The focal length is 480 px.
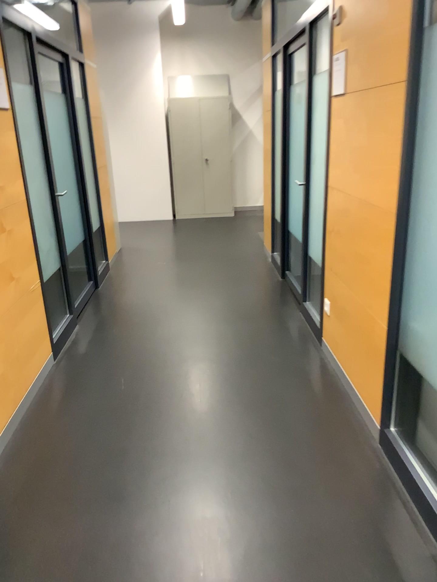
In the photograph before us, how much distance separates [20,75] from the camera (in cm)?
273

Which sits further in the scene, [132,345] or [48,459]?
[132,345]

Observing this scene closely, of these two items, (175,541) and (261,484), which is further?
(261,484)

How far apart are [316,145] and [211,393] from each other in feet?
5.96

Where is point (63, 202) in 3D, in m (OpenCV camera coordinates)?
(-1.16, -0.62, 3.63)

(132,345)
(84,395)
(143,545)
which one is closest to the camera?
(143,545)

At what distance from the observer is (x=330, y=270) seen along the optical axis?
2.96 metres

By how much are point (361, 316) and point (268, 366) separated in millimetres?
827

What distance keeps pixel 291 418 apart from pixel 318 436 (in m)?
0.20

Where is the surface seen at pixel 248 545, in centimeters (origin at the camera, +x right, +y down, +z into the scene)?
(11, 94, 174)

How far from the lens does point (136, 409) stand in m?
2.62

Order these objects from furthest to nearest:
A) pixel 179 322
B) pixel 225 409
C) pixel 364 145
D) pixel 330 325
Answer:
pixel 179 322 → pixel 330 325 → pixel 225 409 → pixel 364 145

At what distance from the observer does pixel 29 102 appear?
2928 mm

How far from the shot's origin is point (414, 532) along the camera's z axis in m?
1.77

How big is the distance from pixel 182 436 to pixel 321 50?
2.47 meters

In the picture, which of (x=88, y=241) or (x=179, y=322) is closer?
(x=179, y=322)

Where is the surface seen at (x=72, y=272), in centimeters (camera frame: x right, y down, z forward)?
(-118, -10, 394)

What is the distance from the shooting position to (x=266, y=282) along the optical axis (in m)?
4.64

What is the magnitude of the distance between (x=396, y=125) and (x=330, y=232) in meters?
1.04

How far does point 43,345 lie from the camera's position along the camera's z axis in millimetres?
2869

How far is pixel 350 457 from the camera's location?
2.19 meters

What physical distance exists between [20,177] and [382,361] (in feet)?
7.07

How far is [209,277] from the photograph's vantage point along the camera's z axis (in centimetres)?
481
